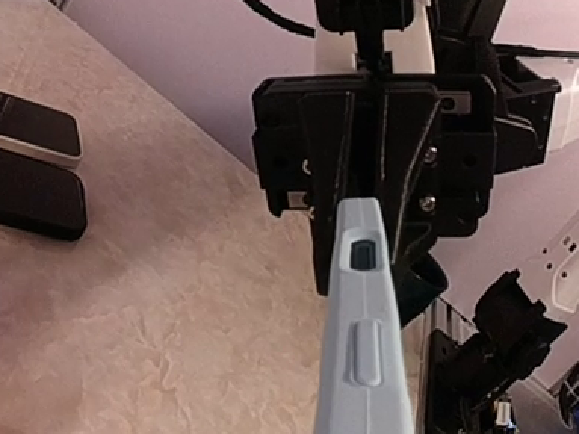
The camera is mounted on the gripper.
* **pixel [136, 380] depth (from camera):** 0.318 metres
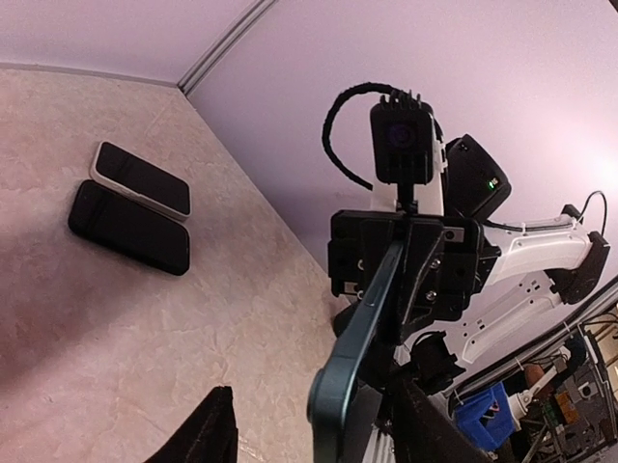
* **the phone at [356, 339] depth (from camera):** 0.091 metres
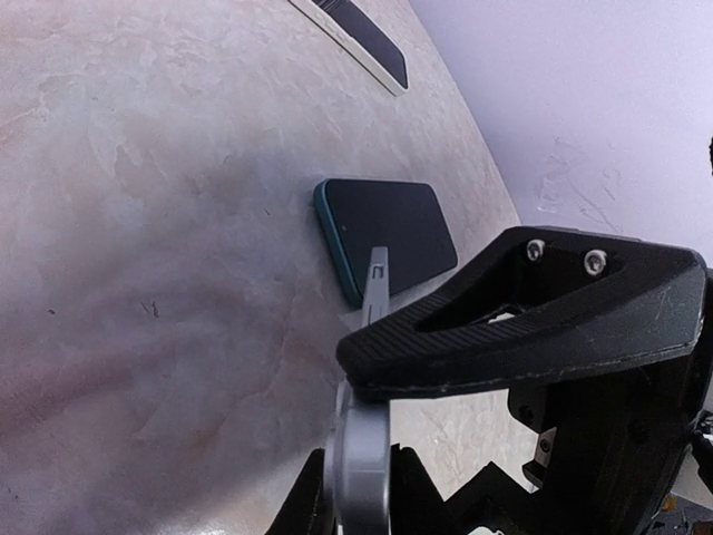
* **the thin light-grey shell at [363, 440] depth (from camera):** 0.058 metres
